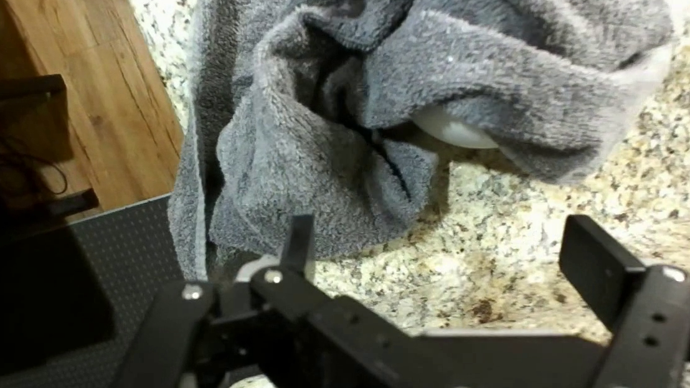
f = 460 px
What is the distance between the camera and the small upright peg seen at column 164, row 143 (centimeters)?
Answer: Not found
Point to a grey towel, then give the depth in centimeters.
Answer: column 303, row 152, 26.2 centimeters
